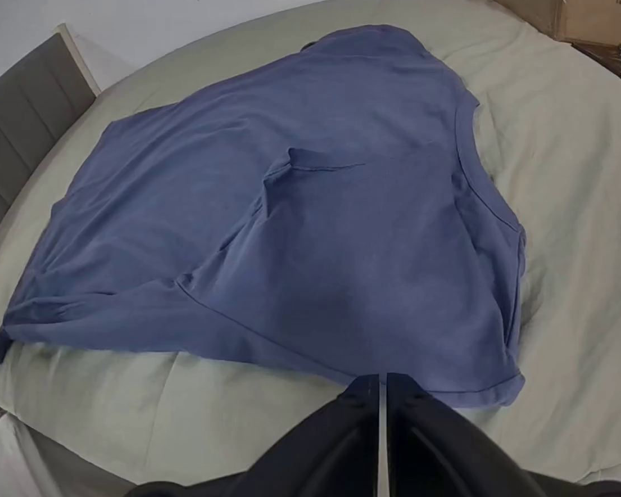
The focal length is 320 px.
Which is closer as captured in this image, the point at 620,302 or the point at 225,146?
the point at 620,302

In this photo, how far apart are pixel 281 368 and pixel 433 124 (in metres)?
0.260

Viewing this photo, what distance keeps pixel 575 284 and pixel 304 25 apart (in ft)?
2.557

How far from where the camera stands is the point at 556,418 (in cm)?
12.3

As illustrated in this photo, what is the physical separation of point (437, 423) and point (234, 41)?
36.69 inches

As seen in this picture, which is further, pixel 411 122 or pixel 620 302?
pixel 411 122

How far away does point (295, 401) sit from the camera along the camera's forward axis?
0.597ft

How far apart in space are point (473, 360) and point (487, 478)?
0.348 feet

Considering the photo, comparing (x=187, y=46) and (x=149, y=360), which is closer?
(x=149, y=360)

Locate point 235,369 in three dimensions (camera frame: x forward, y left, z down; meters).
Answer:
(0.206, 0.054, 0.081)

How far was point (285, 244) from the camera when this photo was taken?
22.6 cm

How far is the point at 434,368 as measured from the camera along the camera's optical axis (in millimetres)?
149

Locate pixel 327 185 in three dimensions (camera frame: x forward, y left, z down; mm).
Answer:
(259, -13, -52)

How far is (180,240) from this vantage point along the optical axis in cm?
30.0

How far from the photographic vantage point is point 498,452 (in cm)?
5.5

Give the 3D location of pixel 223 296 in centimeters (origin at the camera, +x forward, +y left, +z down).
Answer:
(21.5, 6.0, 3.2)

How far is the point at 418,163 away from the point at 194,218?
0.726ft

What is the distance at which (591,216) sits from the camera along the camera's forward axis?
18.0 centimetres

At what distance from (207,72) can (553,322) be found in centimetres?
73.3

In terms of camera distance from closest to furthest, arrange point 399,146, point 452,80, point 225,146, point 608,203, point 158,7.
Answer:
point 608,203 → point 399,146 → point 452,80 → point 225,146 → point 158,7

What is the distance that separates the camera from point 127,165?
0.450 m

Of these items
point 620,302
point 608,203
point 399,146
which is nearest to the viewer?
point 620,302

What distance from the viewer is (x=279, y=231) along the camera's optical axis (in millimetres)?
232
